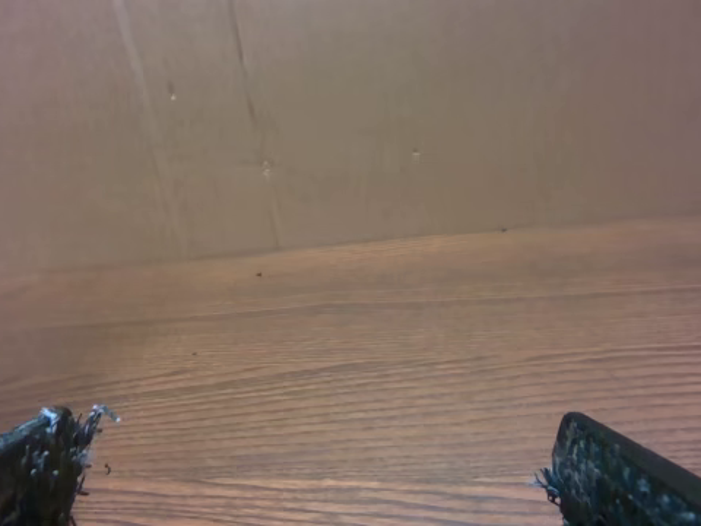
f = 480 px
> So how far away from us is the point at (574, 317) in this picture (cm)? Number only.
43.1
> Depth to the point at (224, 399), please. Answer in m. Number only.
0.389
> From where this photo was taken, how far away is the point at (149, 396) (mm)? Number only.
405
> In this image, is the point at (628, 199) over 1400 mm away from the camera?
Nope.
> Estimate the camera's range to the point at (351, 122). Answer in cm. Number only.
57.8
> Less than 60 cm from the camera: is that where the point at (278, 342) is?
Yep.
